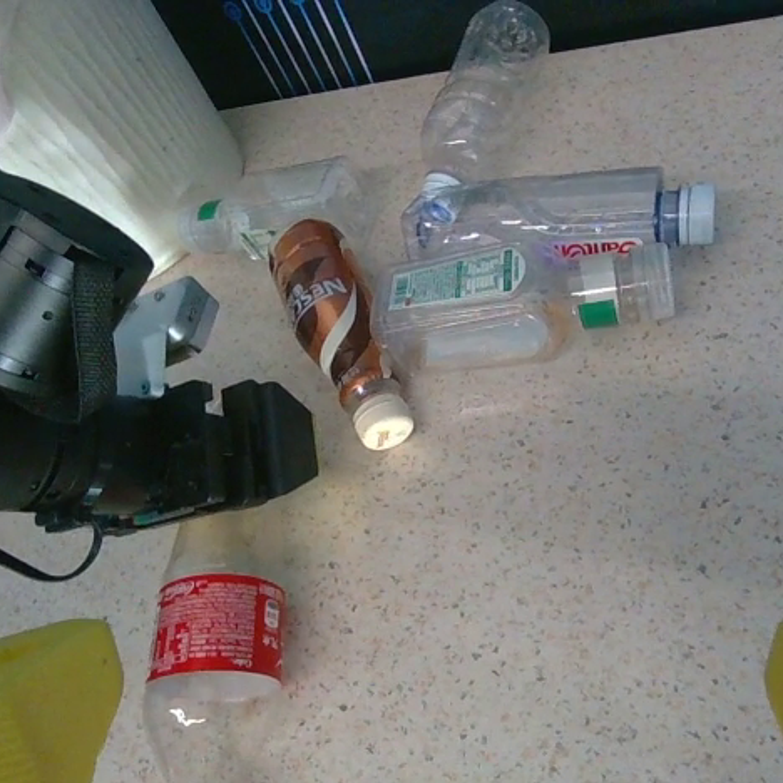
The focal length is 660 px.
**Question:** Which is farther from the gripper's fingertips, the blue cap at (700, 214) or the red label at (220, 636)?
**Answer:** the blue cap

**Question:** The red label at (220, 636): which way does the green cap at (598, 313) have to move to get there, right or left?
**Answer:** left

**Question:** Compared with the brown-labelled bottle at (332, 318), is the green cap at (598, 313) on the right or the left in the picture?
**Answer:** right

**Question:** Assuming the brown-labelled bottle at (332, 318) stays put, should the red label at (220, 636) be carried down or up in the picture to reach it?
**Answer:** up

